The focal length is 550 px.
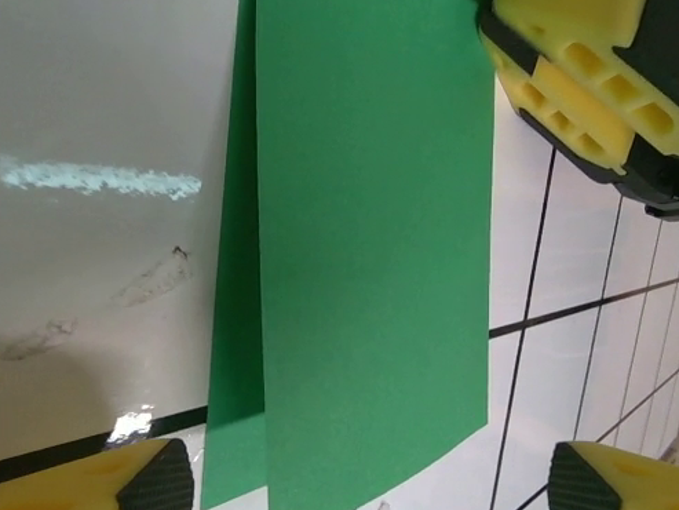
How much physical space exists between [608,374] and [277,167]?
0.302 metres

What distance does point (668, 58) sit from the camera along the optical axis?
115mm

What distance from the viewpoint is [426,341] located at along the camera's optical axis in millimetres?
163

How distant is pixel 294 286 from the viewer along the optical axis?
0.122m

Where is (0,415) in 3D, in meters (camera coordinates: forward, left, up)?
(0.085, 0.052, -0.025)

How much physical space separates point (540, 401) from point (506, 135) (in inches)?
5.41

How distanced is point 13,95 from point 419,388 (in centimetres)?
12.7

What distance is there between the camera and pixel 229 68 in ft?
0.337

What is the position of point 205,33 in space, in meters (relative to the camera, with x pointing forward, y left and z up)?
(0.098, 0.024, 0.039)

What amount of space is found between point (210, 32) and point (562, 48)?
87mm

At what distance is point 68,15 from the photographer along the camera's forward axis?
0.269 ft

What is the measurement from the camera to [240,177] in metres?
0.109

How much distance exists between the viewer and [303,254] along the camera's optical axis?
4.84 inches

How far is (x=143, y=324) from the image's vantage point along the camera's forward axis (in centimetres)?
10.0

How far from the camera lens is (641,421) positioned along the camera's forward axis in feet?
1.445

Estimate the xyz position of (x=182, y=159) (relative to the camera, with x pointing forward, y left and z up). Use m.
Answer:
(0.099, 0.028, 0.017)

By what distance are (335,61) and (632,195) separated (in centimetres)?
11.3

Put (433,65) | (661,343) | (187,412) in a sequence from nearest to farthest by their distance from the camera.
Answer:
(187,412)
(433,65)
(661,343)

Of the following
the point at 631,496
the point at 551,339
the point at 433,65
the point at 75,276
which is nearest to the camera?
the point at 631,496

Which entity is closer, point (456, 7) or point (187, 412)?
point (187, 412)

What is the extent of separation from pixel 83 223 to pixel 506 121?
0.462 ft

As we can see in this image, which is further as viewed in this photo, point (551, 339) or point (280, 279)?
point (551, 339)

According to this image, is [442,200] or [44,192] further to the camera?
[442,200]
